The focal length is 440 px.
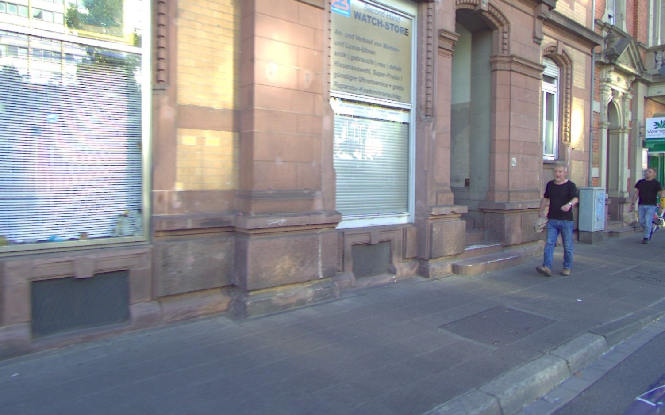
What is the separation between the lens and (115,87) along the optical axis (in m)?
4.05

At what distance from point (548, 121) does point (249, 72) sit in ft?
26.8

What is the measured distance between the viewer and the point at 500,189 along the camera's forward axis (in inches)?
316

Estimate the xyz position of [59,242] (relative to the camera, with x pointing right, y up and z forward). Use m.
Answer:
(-2.34, -0.29, 3.61)

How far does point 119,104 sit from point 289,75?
1803 mm

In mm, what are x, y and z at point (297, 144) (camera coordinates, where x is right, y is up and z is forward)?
(-383, 668, 4804)

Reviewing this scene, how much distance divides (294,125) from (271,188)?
28.4 inches

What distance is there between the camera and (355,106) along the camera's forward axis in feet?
19.2

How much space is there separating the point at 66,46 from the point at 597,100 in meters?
12.0

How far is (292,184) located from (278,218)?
1.45 ft

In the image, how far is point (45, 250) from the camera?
3.55m

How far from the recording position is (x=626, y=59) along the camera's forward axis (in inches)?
466

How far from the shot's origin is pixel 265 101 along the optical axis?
4.50 meters

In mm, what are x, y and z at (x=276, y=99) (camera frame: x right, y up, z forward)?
(-598, 1103, 4585)

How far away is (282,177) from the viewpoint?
4.70 meters

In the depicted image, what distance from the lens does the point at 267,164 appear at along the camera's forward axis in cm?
456

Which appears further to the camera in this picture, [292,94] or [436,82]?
[436,82]

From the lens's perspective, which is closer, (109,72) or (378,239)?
(109,72)

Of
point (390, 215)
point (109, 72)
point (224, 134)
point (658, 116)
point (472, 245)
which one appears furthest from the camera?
point (658, 116)

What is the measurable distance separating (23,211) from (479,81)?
751cm

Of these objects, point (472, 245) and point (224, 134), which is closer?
point (224, 134)

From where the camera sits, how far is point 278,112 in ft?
15.2

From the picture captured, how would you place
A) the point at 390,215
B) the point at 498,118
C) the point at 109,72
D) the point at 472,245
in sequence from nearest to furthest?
the point at 109,72 < the point at 390,215 < the point at 472,245 < the point at 498,118
